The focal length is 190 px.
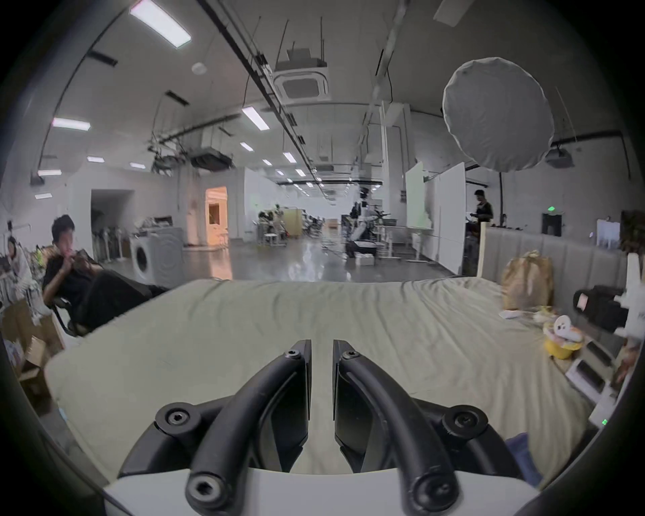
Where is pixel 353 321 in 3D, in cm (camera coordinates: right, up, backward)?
(11.1, -22.2, -64.8)

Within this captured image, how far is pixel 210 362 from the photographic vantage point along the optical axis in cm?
40.3

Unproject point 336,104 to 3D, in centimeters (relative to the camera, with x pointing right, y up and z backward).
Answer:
(43.7, 500.1, -488.9)

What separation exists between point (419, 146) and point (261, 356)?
748.0 centimetres

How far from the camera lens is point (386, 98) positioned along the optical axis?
405.9 centimetres

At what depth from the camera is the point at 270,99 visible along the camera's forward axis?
3159 mm

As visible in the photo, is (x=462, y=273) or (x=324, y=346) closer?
(x=324, y=346)

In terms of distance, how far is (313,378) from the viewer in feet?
1.27

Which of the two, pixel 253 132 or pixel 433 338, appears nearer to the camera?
pixel 433 338

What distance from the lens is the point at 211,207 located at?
6.41 metres

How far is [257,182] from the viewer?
6.87 metres

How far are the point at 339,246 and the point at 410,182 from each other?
8.300 ft

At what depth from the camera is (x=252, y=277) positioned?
3001 millimetres

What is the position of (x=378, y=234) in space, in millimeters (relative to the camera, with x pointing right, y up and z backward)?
(1422, 631, -4752)

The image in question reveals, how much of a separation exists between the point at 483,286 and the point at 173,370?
144.9cm

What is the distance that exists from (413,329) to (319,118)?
7.23 metres

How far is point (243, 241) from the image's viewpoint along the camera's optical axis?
6.55 meters

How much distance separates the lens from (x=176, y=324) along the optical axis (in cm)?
55.1

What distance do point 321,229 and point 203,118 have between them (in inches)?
220.87

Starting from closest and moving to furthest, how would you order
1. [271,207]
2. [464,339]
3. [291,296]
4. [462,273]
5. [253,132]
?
1. [464,339]
2. [291,296]
3. [462,273]
4. [253,132]
5. [271,207]

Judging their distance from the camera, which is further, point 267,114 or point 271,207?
point 271,207

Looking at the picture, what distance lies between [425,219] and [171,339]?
4.13 meters

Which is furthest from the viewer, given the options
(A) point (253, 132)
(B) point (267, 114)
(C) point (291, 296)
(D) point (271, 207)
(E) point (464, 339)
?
(D) point (271, 207)
